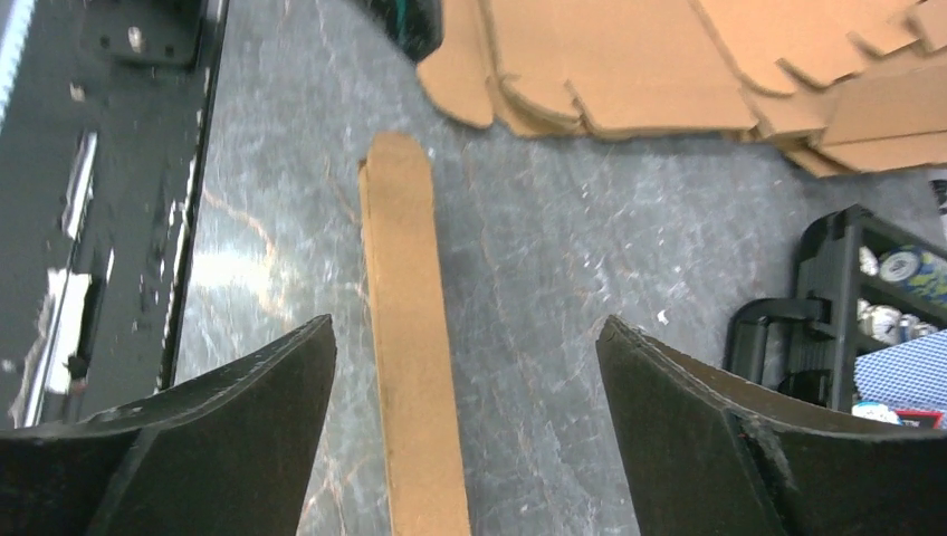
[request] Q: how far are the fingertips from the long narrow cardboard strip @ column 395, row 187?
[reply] 92 millimetres
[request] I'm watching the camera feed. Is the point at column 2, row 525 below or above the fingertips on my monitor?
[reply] below
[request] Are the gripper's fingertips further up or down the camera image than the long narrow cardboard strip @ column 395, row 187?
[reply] down
